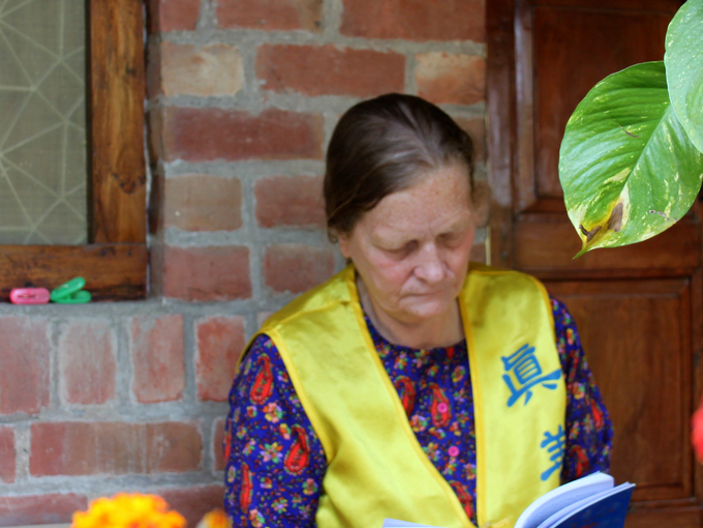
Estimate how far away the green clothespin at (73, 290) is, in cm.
377.0
